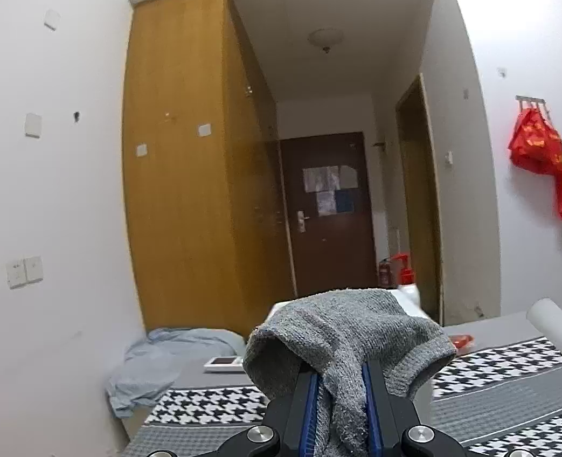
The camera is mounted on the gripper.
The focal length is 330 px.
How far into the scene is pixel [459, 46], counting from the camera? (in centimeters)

144.9 cm

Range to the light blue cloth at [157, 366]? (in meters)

1.259 m

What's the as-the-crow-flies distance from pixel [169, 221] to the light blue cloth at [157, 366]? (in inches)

27.6 in

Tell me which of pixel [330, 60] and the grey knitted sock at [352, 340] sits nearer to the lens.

the grey knitted sock at [352, 340]

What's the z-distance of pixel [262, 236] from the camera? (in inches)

92.0 in

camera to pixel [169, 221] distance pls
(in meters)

1.610 m

